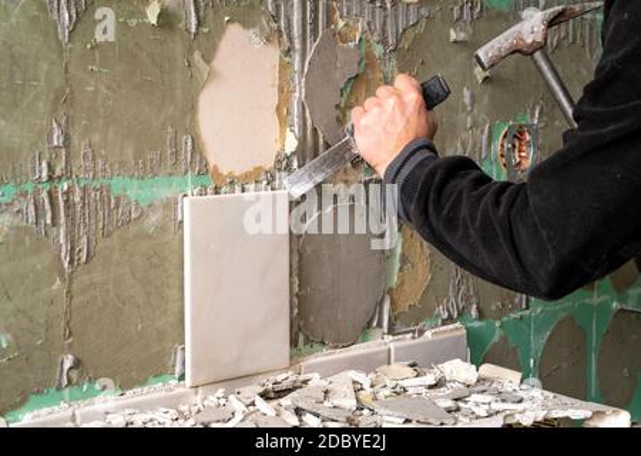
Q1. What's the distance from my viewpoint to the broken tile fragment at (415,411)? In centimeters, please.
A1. roughly 170.1 cm

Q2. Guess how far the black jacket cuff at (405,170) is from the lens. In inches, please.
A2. roughly 58.2 in

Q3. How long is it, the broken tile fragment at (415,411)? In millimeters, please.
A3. roughly 124 mm

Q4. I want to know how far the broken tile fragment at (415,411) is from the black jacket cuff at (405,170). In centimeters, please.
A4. roughly 41.6 cm

